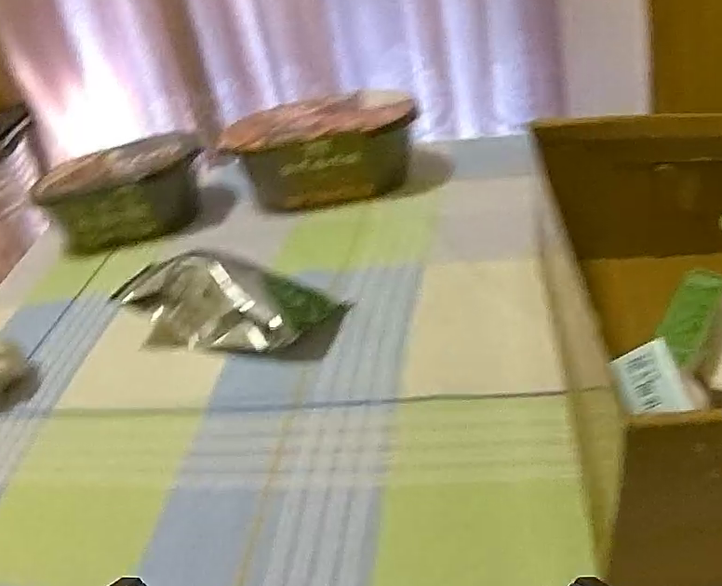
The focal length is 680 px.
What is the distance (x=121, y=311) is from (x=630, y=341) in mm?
455

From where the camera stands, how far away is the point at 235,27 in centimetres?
159.8

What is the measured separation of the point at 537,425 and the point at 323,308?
0.683 feet

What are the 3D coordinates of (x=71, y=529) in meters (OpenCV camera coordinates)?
(-0.195, 0.153, 0.419)

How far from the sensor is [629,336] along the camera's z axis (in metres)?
0.485

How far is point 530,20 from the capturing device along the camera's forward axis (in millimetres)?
1505

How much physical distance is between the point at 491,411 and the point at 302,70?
138.5 cm

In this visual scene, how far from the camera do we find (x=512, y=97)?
5.325 ft

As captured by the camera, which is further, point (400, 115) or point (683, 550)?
point (400, 115)

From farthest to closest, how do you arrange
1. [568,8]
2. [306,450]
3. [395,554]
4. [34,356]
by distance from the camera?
[568,8]
[34,356]
[306,450]
[395,554]

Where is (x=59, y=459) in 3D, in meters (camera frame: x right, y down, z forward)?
(-0.229, 0.120, 0.481)

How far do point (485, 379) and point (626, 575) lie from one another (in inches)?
7.86

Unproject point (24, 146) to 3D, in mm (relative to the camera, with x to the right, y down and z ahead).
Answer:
(-857, -409, 1637)

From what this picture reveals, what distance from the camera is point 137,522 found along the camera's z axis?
416 millimetres

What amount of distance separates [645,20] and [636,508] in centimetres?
66.4

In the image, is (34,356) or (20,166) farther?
(20,166)

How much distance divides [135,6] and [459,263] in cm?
130.2

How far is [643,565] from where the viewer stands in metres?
0.286

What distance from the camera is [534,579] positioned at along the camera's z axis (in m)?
0.334

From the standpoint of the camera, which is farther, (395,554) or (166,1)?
(166,1)

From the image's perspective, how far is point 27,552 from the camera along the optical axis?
16.01 inches

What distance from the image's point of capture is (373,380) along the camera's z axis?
0.494 m

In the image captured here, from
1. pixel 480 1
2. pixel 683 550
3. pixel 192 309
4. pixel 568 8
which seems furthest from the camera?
pixel 480 1
